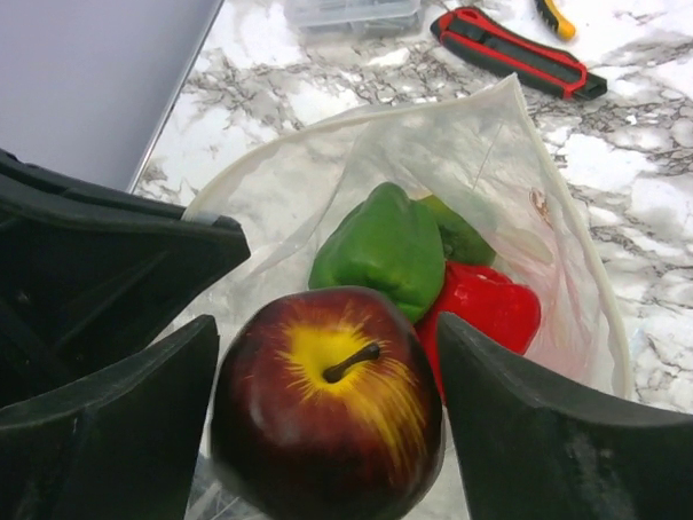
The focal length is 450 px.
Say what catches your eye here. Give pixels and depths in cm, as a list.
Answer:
- peppers (382,246): 23.8 cm

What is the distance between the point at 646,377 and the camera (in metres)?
0.298

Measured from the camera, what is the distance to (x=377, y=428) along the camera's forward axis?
0.386ft

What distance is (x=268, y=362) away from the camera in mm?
126

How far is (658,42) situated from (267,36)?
0.371 m

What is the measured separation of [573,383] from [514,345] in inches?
6.93

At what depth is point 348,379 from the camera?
0.126 m

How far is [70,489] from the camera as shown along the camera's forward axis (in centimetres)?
6.9

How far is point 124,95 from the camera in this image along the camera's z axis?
531 millimetres

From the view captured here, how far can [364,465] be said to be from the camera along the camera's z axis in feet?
0.376

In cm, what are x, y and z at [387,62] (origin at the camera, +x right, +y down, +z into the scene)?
(4.0, -18.9, 43.2)

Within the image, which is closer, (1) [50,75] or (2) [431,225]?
(2) [431,225]

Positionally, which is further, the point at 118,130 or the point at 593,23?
the point at 118,130

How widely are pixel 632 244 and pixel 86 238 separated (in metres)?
0.337

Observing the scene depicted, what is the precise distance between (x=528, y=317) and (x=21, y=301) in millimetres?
237

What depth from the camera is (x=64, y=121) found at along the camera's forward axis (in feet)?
1.592

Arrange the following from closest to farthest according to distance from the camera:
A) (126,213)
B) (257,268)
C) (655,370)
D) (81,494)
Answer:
(81,494)
(126,213)
(655,370)
(257,268)

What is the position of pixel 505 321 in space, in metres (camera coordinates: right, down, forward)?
(0.089, 0.034, 0.251)
